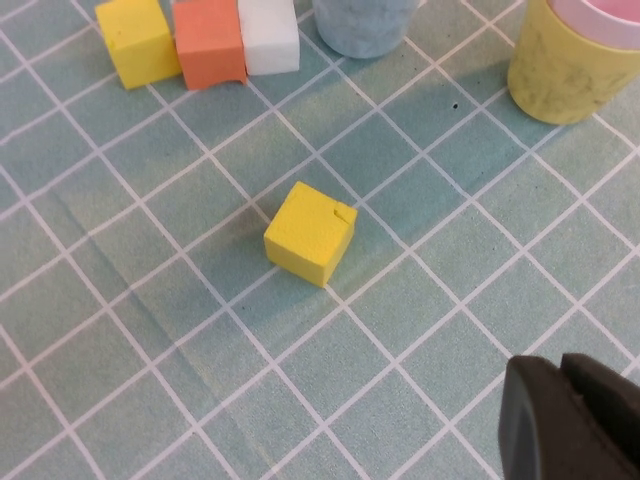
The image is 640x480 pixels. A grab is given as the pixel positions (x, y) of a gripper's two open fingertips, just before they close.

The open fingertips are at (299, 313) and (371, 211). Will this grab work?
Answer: Yes

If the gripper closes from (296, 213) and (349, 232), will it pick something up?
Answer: No

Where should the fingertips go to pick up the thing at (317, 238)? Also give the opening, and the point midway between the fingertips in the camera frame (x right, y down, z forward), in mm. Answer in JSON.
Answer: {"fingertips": [[265, 220], [357, 270]], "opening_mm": 60, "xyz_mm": [-6, -2, 338]}

